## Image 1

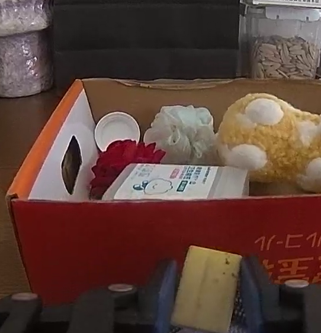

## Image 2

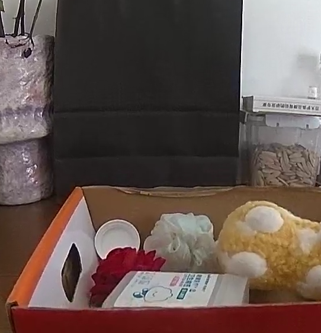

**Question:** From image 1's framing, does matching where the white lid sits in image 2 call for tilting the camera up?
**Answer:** Yes.

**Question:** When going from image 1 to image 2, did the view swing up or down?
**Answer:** Up.

